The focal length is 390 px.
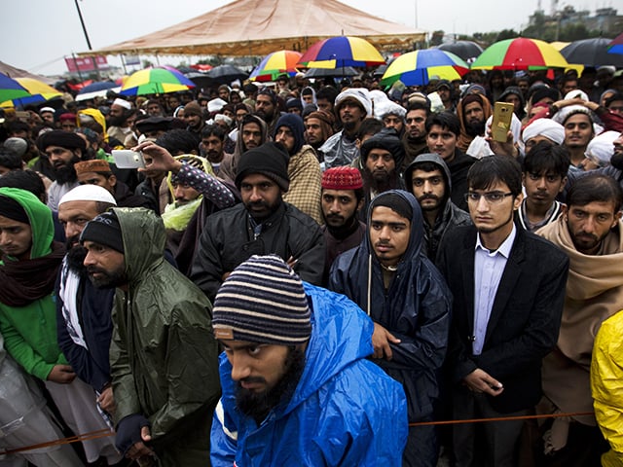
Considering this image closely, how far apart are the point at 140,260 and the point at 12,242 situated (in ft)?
3.66

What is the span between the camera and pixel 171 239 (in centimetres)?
360

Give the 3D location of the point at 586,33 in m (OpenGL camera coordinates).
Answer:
(15.94, 11.59, -22.07)

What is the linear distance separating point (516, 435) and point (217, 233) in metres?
2.42

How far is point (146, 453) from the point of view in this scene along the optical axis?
7.59ft

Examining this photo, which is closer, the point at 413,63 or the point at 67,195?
the point at 67,195

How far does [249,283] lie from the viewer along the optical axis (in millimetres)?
1373

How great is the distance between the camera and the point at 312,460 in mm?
1408

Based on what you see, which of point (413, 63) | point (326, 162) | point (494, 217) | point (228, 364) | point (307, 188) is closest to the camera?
point (228, 364)

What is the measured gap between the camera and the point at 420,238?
7.34 ft

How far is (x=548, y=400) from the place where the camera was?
2520 mm

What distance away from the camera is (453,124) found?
3990mm

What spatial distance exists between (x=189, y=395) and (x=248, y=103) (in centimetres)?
909

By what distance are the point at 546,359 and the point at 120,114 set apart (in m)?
9.93

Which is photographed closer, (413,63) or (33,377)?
(33,377)

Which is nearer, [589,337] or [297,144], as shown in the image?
[589,337]

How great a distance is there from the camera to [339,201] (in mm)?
3031

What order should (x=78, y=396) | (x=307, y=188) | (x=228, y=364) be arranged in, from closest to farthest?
(x=228, y=364) → (x=78, y=396) → (x=307, y=188)

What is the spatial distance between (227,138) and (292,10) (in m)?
12.9

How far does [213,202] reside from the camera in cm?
337

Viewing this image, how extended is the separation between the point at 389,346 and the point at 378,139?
7.28 ft

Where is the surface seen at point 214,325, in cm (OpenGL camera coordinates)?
(-33, -32, -138)

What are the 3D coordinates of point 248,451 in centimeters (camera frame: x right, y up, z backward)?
(-24, -83, -150)
